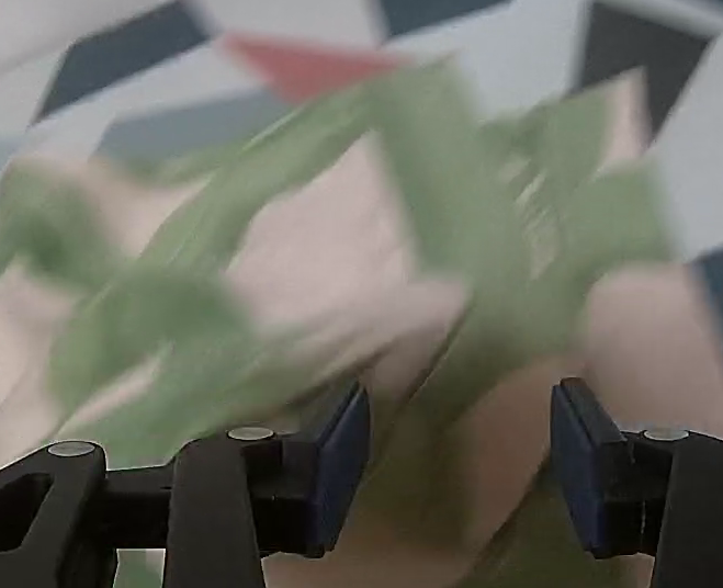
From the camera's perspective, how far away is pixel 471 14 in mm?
331

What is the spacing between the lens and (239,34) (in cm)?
38.5

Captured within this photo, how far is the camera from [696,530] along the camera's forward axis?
75 millimetres

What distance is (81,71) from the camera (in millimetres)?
422

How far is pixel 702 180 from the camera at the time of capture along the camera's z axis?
0.771 feet

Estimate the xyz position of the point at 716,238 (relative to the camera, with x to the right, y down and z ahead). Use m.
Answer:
(0.101, -0.014, 0.220)

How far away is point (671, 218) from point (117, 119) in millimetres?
259

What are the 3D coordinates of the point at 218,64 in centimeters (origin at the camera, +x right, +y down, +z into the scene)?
(-6.9, -10.6, 37.5)

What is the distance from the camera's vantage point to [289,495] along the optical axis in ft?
0.318

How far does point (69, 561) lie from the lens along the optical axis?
76 mm

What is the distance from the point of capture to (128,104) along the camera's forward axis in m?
0.379

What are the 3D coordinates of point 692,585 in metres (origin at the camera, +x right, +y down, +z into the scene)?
(0.028, 0.026, 0.066)

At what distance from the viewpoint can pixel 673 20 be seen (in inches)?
11.33
